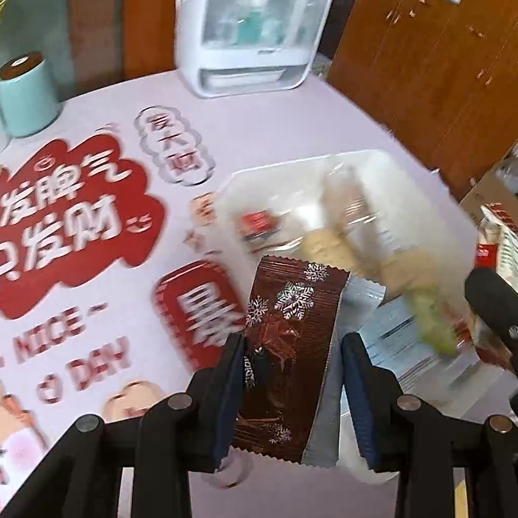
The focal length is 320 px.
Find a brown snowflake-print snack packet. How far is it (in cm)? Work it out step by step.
Pixel: (289, 357)
Endpoints: (246, 349), (326, 368)
Apparent size = sqrt((326 - 246)^2 + (368 - 349)^2) = 82 px
True size ≈ 3.0 cm
Distance from the camera = focal length * true size / apparent size = 320 * 3.0 / 82 = 11.7 cm
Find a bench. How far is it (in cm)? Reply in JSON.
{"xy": [148, 122], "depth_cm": 45.6}
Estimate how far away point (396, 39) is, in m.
1.53
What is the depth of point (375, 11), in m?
1.50
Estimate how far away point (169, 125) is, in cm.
46.2
